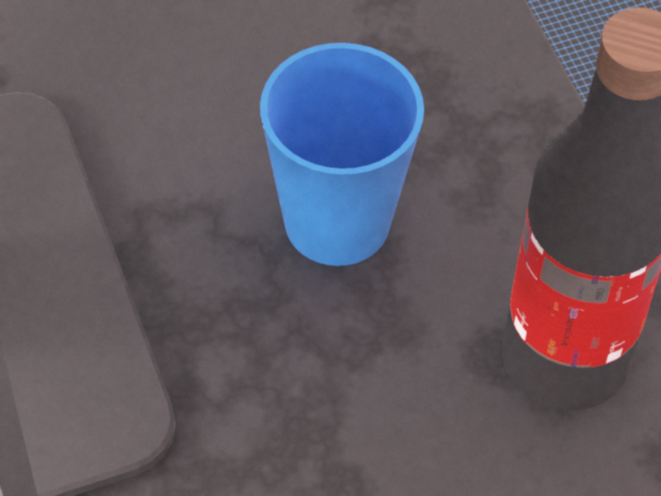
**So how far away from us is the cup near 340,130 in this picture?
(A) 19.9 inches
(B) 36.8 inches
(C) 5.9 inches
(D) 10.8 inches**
(B)

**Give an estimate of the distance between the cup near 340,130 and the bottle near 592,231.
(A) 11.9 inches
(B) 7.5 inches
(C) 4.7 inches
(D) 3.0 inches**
(B)

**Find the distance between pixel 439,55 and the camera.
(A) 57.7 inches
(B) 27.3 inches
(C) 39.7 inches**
(C)

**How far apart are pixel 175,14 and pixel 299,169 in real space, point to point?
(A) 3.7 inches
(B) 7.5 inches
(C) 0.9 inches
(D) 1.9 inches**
(B)

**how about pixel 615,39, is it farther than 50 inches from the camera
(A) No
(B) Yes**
(A)

